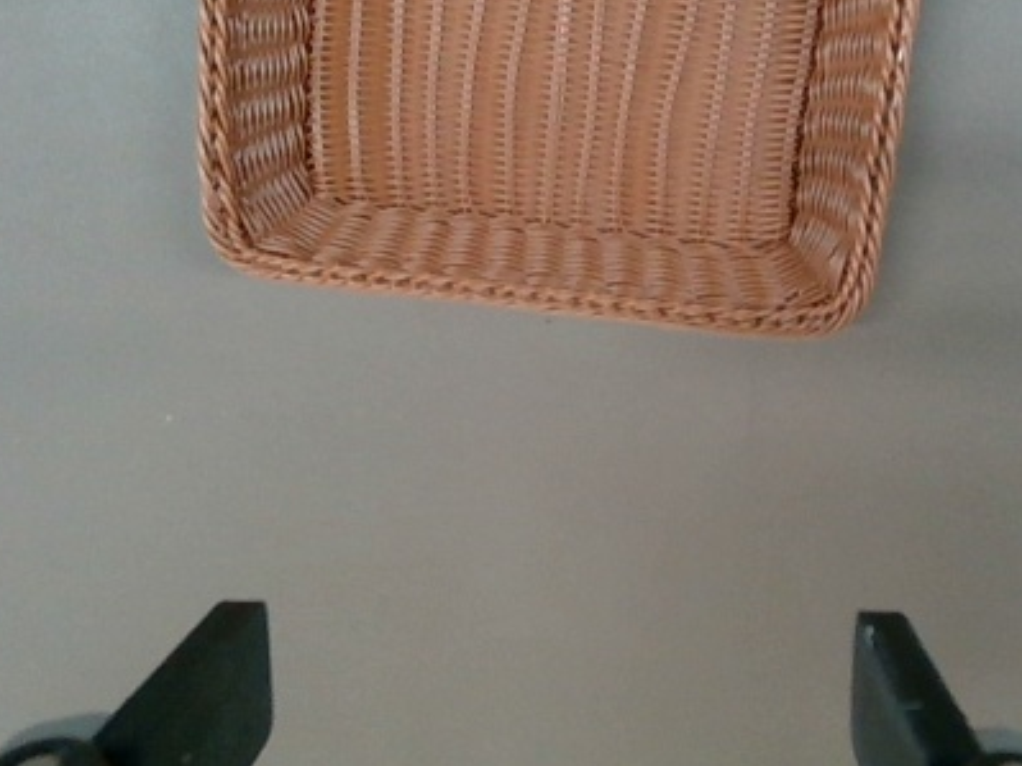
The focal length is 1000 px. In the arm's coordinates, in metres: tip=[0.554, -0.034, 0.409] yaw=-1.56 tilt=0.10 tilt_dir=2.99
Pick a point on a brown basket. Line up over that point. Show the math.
Brown basket: at (546, 49)
Spot straight below the gripper: (616, 277)
Error right in the picture ≈ -0.036 m
Error up in the picture ≈ 0.119 m
Picture right, in the arm's axes = (cos(yaw), sin(yaw)) = (cos(-1.56), sin(-1.56)) = (0.011, -1.000)
Picture up, in the arm's axes = (-sin(yaw), cos(yaw)) = (1.000, 0.011)
Move = error right * picture right + error up * picture up = -0.036 * (0.011, -1.000) + 0.119 * (1.000, 0.011) = (0.119, 0.037) m
New position = tip + move = (0.554, -0.034) + (0.119, 0.037) = (0.673, 0.003) m
Distance to move = sqrt(0.119^2 + 0.037^2) = 0.125 m
Lined up before moving (within 0.02 m)? 0.125 >= 0.02, so no
